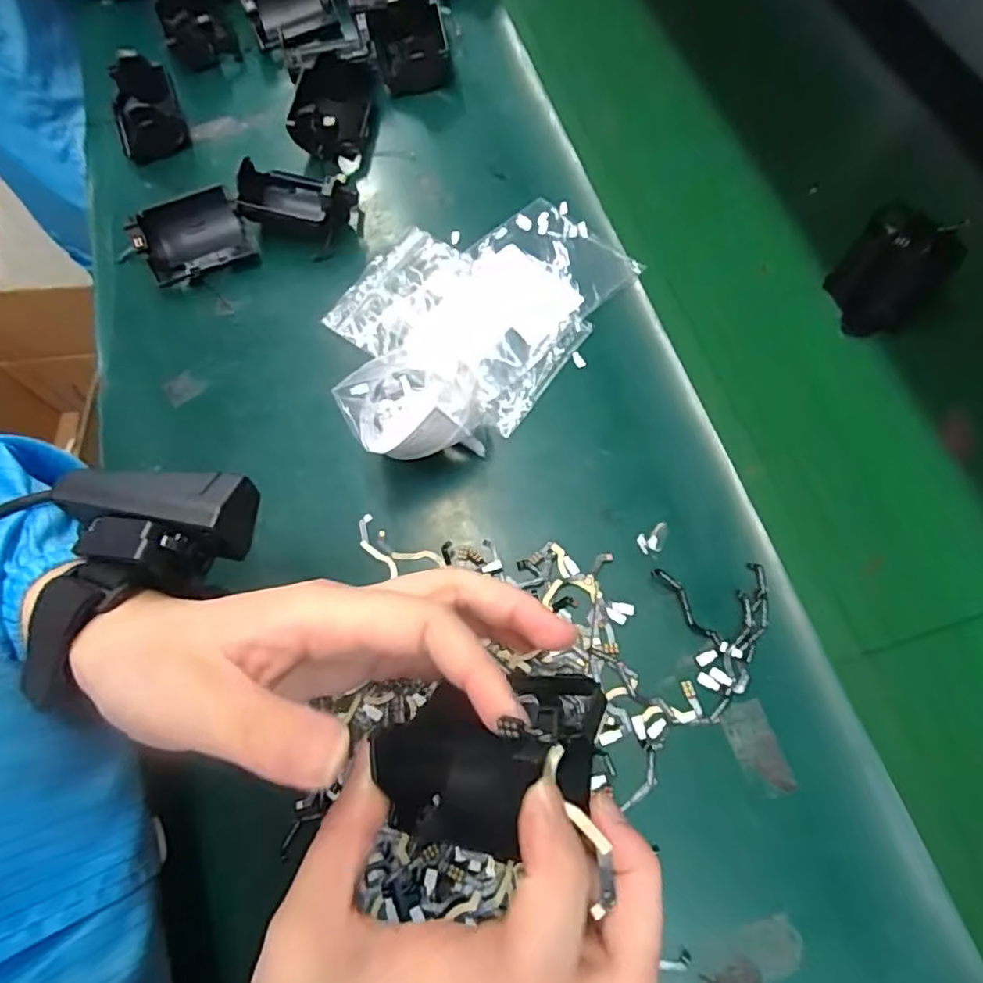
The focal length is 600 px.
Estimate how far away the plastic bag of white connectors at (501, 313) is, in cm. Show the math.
Endpoints: (566, 204), (366, 451)
True span ≈ 19.8 cm
Span in the image = √((566 - 366)² + (451 - 204)²) = 318 px
Distance = focal length · true span / span in the image = 600 · 19.8 / 318 = 37.4 cm
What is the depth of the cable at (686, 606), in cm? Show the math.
Endpoints: (655, 568), (718, 650)
True span ≈ 5.4 cm
Span in the image = √((718 - 655)² + (650 - 568)²) = 103 px
Distance = focal length · true span / span in the image = 600 · 5.4 / 103 = 31.5 cm
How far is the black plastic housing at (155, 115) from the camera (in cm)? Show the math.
Endpoints: (124, 49), (161, 160)
True span ≈ 8.9 cm
Span in the image = √((161 - 124)² + (160 - 49)²) = 117 px
Distance = focal length · true span / span in the image = 600 · 8.9 / 117 = 45.6 cm
